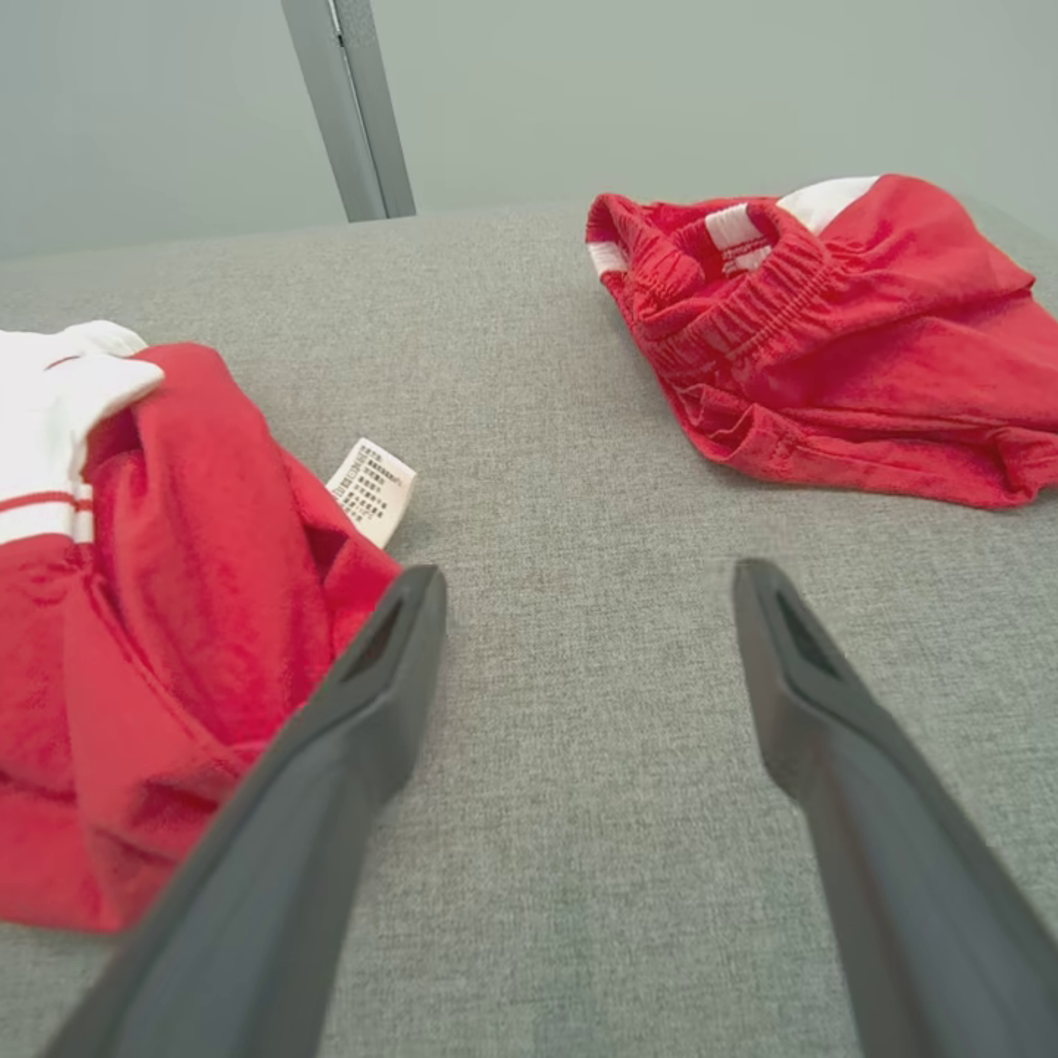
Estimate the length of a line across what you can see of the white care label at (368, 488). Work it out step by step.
True span ≈ 2.3 cm
Endpoints: (340, 467), (403, 513)
Span in pixels = √((403 − 340)² + (513 − 467)²) = 78 px
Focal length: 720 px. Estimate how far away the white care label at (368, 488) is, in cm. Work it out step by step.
Distance = focal length × true span / span in pixels = 720 × 2.3 / 78 = 21.2 cm
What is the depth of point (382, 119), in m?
0.652
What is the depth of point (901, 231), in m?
0.229
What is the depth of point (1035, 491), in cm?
20.7
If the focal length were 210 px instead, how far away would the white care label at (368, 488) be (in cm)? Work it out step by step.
Distance = focal length × true span / span in pixels = 210 × 2.3 / 78 = 6.2 cm
